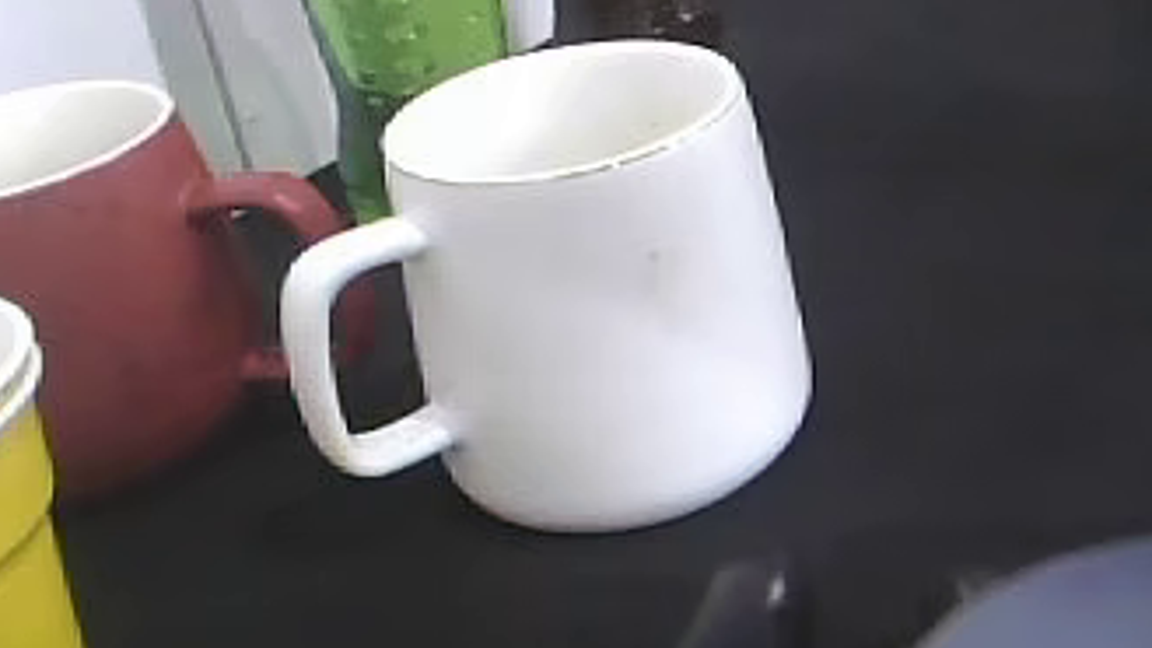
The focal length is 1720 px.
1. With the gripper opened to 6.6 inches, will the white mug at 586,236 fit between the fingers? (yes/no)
yes
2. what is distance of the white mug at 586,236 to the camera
14.1 inches
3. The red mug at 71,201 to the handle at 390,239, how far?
3.5 inches
